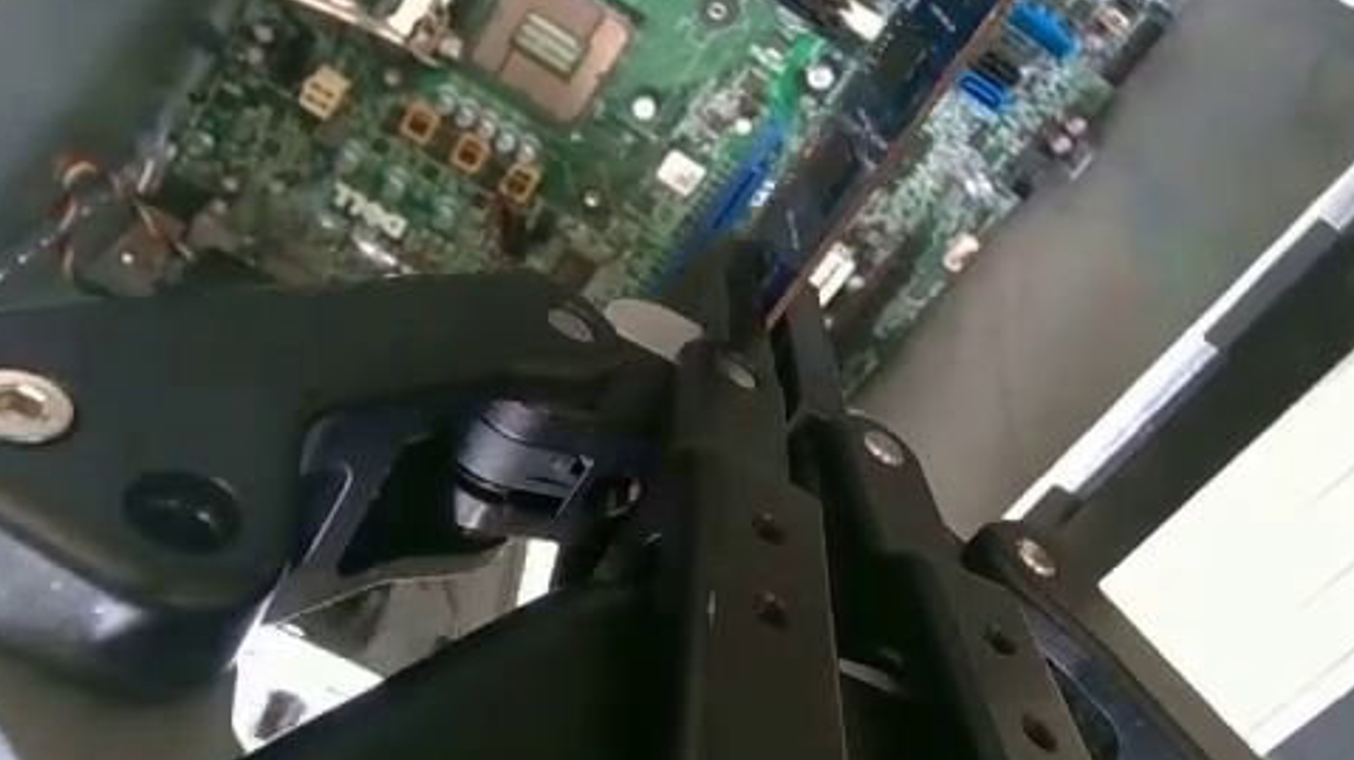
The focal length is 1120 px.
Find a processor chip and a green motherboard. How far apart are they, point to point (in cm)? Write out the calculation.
Processor chip: at (552, 43), depth ≈ 35.0 cm
Green motherboard: at (583, 114), depth ≈ 36.1 cm
Difference across the image ≈ 2.2 cm
Depth difference = 36.1 - 35.0 = 1.1 cm
Total distance = sqrt(difference across the image^2 + depth difference^2) = sqrt(2.2^2 + 1.1^2) = 2.5 cm
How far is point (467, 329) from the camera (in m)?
0.10
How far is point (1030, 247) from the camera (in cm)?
35.7
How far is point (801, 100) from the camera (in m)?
0.36
